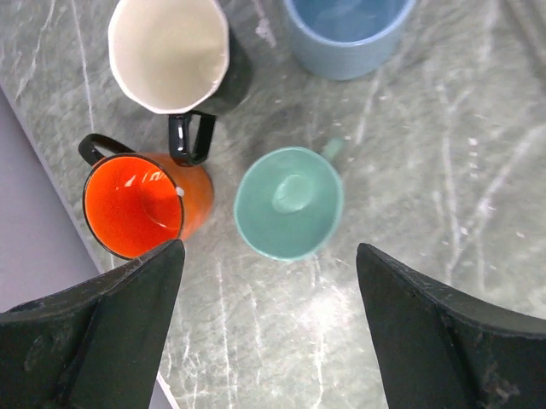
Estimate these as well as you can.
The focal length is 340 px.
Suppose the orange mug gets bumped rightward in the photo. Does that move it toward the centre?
yes
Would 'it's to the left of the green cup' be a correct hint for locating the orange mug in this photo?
yes
